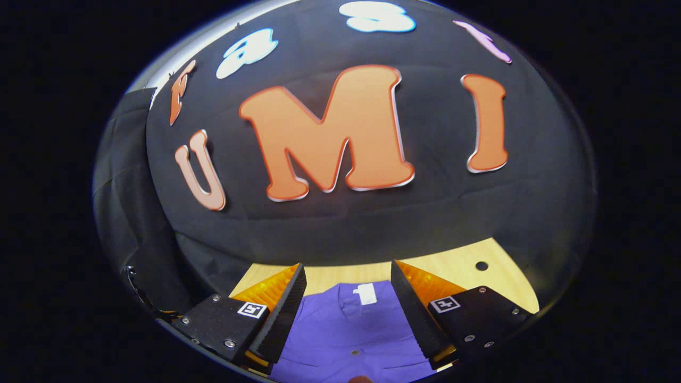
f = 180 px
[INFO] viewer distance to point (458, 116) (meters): 0.276
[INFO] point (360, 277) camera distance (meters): 0.547
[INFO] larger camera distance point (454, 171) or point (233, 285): point (233, 285)
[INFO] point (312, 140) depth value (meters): 0.328
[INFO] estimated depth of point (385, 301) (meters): 0.408
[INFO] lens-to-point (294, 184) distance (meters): 0.391
